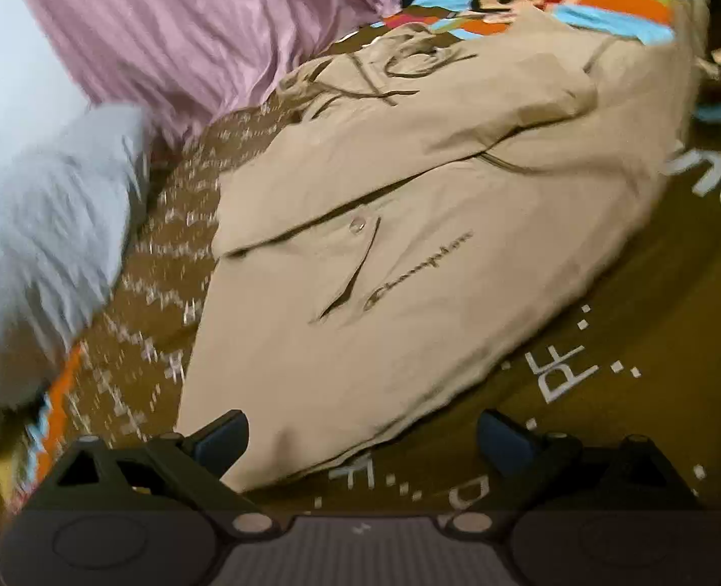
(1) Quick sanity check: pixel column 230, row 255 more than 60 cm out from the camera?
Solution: no
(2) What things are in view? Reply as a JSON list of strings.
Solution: ["tan jacket", "brown patterned bedding", "pale blue-grey pillow", "pink-purple fabric", "black gripper"]
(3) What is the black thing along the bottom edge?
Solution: A robot gripper
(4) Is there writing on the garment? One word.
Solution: Yes
